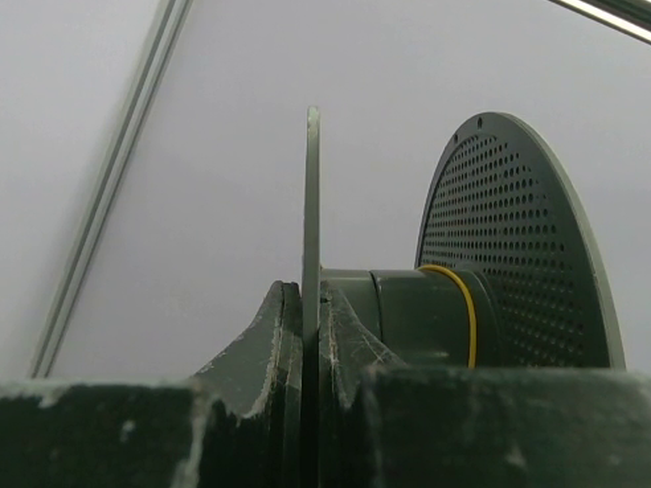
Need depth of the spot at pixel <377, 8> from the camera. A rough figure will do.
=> 0.73 m.
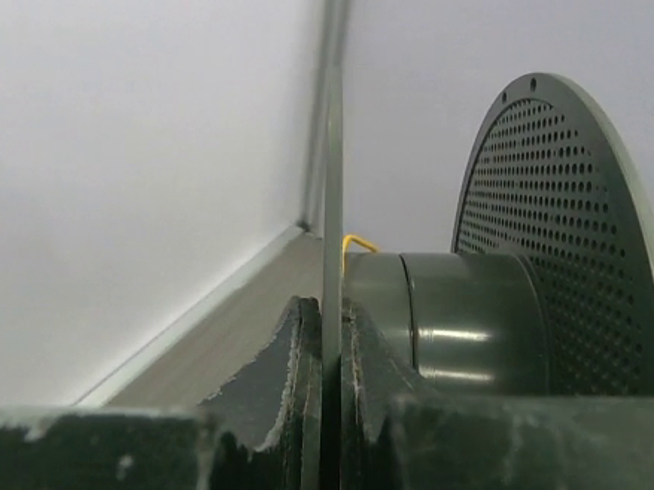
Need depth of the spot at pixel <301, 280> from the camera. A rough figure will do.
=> 0.92 m.
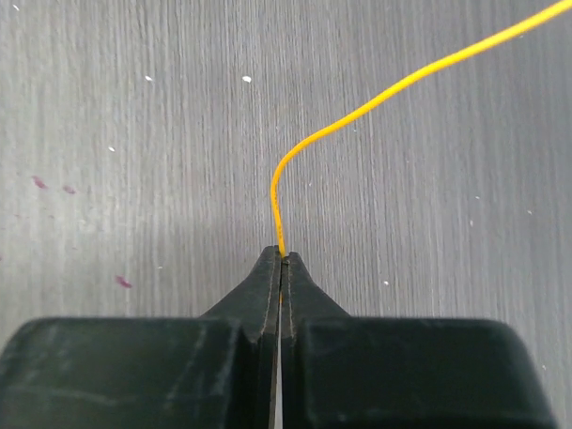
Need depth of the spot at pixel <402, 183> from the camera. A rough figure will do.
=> 0.28 m.
